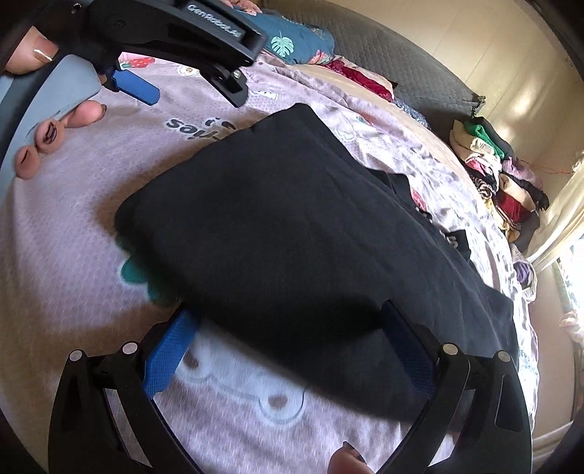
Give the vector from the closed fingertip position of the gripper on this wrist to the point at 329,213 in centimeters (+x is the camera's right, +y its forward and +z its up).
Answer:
(2.4, 0.8, 5.3)

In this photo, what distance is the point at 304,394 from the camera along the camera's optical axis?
3.67 inches

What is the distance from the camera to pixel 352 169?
19.2 cm

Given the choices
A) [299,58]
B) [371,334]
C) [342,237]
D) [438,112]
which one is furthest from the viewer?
[438,112]

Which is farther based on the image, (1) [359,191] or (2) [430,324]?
(1) [359,191]

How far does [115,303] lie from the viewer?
82 mm

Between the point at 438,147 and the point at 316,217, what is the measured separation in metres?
1.198

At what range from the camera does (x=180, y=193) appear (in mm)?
102

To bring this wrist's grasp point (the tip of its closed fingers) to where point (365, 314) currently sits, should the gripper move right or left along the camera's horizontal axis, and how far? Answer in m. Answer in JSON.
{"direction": "right", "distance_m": 0.038}

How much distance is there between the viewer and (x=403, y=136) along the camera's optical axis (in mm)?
456

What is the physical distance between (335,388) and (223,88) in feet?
0.588

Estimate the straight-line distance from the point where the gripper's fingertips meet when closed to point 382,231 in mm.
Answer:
80

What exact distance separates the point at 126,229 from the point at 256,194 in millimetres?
73

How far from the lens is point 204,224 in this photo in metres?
0.101

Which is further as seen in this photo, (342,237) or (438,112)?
(438,112)

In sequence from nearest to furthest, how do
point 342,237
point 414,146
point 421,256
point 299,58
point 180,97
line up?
1. point 342,237
2. point 421,256
3. point 180,97
4. point 414,146
5. point 299,58

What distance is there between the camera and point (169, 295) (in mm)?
99

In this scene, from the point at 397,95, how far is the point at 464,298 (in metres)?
1.835

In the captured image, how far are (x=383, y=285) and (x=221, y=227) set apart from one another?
0.095m

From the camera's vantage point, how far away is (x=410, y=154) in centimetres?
43.2

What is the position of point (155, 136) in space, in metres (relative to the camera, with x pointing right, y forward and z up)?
(-0.121, 0.159, 0.093)

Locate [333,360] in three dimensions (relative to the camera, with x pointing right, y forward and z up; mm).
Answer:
(20, 95, -58)

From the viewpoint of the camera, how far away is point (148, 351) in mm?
62

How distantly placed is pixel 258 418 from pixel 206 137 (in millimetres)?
212

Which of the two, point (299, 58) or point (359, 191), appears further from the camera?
point (299, 58)

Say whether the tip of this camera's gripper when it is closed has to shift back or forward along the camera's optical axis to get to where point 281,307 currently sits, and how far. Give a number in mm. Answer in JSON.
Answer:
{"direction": "back", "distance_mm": 33}

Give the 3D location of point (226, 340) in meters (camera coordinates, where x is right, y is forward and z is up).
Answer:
(-0.031, 0.097, -0.049)
